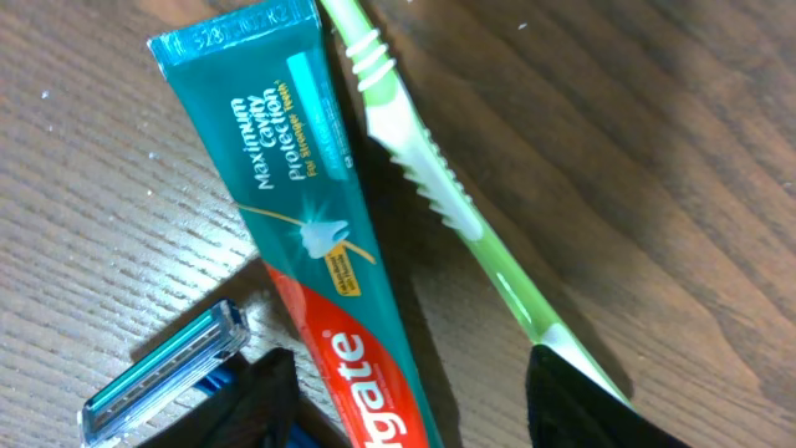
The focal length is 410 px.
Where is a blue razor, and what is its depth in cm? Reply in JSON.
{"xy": [163, 371], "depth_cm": 8.6}
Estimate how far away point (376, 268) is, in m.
0.090
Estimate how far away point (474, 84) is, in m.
0.097
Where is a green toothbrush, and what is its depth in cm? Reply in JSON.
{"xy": [434, 174], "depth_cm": 9.0}
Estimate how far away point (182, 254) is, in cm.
9.8
